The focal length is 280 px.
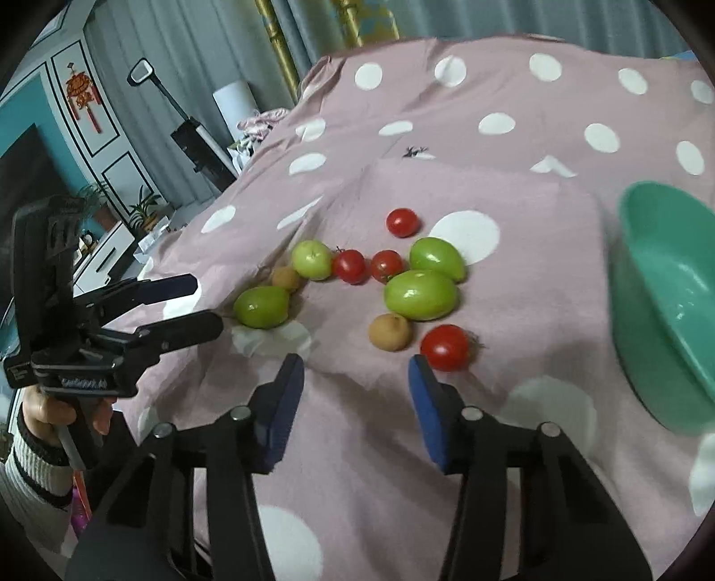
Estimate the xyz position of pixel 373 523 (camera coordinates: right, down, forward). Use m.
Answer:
(0.008, 0.123, 0.107)

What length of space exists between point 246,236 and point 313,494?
12.40 inches

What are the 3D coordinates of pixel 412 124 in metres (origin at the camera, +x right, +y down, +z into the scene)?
(0.106, -0.335, 0.471)

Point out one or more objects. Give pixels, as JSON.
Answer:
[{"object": "green bowl", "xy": [662, 313]}]

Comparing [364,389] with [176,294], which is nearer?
[364,389]

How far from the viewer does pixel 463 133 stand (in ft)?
1.284

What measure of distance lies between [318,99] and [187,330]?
25.01 inches

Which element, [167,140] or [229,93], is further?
[167,140]

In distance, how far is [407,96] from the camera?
46.7 centimetres

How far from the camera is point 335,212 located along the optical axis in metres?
0.290

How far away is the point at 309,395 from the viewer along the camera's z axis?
14.7 cm

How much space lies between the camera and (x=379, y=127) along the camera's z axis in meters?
0.500

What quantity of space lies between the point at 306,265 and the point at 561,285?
0.205 m

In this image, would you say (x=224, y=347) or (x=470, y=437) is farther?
(x=224, y=347)

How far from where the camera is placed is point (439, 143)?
387 mm

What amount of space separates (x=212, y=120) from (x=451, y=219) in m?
1.607

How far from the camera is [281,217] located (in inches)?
13.55

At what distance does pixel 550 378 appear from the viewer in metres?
0.118
